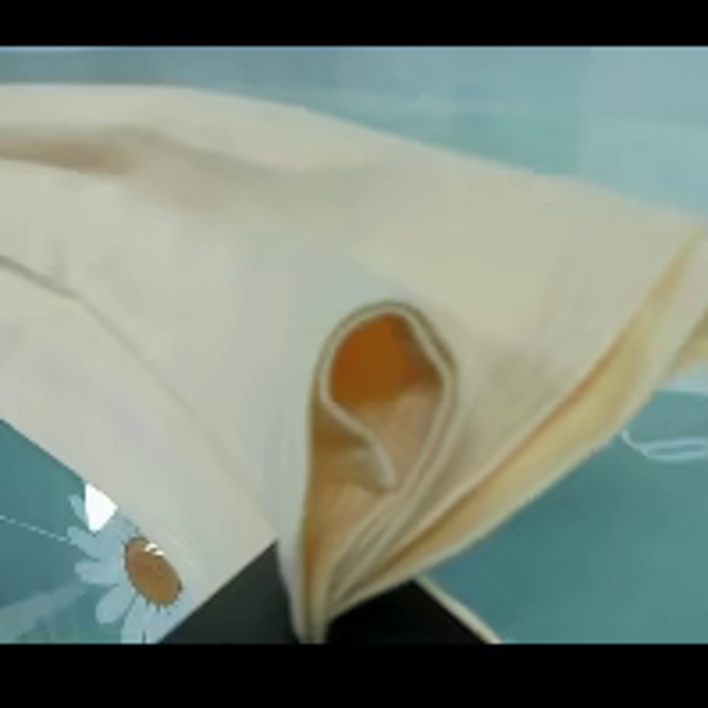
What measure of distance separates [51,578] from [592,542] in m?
0.324

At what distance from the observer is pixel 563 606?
294mm

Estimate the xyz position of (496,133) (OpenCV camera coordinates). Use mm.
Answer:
(42, -66, 249)

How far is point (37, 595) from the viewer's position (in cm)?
47.8

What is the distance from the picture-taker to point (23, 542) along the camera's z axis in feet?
1.538

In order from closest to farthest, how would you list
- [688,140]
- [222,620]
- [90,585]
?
[222,620] < [688,140] < [90,585]

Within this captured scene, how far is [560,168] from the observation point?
0.244 metres

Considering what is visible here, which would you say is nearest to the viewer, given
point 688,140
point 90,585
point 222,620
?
point 222,620

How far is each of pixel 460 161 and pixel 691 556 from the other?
0.145 m

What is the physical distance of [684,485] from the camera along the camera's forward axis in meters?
0.258

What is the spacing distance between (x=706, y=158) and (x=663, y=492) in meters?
0.103

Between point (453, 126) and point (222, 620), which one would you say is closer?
point (222, 620)

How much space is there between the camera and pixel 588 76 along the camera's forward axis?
23.1 centimetres

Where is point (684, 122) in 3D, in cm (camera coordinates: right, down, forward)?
(8.7, -6.1, 22.3)

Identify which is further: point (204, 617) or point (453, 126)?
point (453, 126)

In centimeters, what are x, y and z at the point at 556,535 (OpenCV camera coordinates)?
(7.1, 6.4, 28.7)

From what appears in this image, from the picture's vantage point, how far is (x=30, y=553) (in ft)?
1.539

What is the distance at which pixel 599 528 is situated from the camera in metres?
0.278

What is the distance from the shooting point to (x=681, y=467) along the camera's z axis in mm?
257

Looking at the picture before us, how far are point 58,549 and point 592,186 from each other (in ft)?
1.165

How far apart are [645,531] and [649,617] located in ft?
0.105

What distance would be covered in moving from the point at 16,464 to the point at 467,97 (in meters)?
0.330

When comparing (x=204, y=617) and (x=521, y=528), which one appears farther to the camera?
(x=521, y=528)
